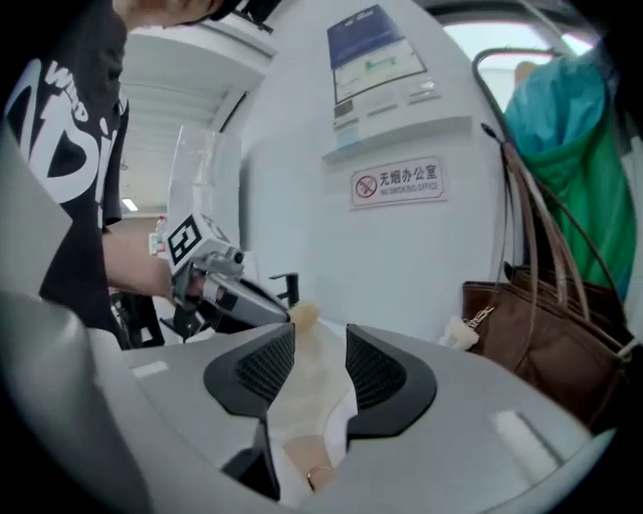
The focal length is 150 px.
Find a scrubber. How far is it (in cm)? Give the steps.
Position in the image: (304, 313)
Endpoints: (298, 302), (311, 327)
Size in pixels = √((311 - 298)² + (327 - 302)²) = 28 px
True size ≈ 3.3 cm
Distance from the camera = focal length × true size / size in pixels = 150 × 3.3 / 28 = 17.7 cm
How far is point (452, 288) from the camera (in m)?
0.282
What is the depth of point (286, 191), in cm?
60.5
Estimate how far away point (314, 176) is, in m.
0.509
